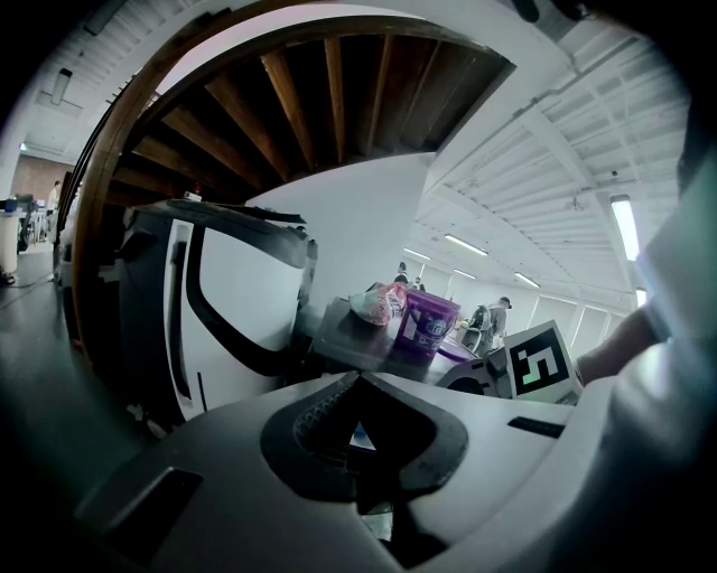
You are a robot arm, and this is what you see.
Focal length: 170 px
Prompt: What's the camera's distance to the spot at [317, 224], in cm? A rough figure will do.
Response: Maybe 160 cm.

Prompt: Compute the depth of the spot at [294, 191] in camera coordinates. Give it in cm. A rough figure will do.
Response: 151 cm, roughly.

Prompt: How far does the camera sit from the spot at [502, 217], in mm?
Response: The spot at [502, 217] sits about 2223 mm away.

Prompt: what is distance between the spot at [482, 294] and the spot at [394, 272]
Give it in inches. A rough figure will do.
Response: Best guess: 175 in.

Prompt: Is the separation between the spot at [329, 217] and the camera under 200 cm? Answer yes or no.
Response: yes

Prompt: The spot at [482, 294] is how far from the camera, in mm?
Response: About 4551 mm.

